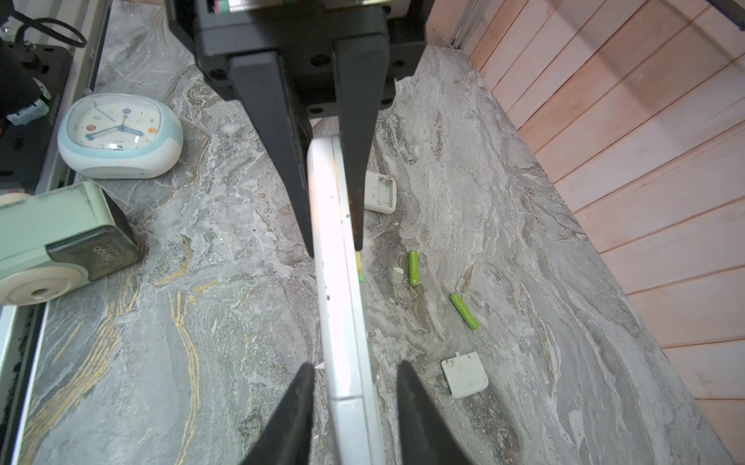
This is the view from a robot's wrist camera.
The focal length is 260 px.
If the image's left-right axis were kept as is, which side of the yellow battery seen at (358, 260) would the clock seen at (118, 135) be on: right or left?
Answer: Left.
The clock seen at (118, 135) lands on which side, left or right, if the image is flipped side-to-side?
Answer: Right.
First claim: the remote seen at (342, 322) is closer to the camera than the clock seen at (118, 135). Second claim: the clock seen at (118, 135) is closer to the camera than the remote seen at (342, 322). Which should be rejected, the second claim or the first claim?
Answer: The second claim.
